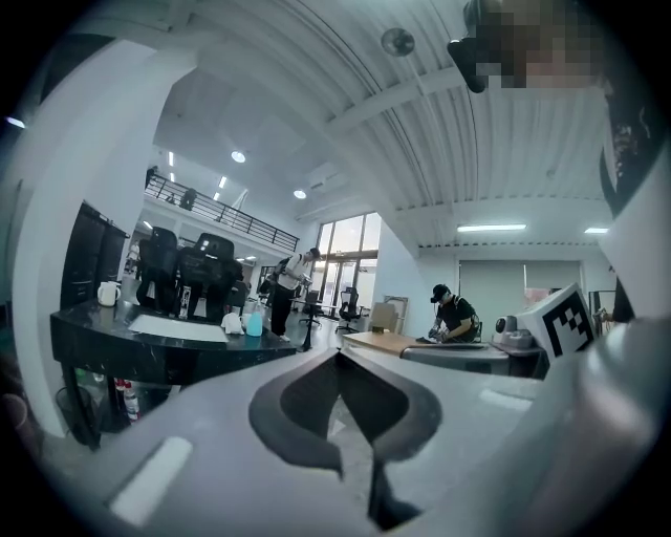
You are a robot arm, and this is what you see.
- How much more depth does the spot at (286, 302) have than the point @ (256, 321)? Report lengths in meters. Round it.
- 1.6 meters
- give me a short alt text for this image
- Fisheye gripper-camera view of two people working in an open office with desks and black chairs.
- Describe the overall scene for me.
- A fisheye view of a bright, high-ceilinged workspace with a railed balcony at the back left. A dark table with a white mug and other small items is on the left, and a person in a black cap is bent over a work surface on the right. Another person stands near the tall windows in the background, and the gripper fills the bottom of the view.
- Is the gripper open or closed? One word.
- Closed
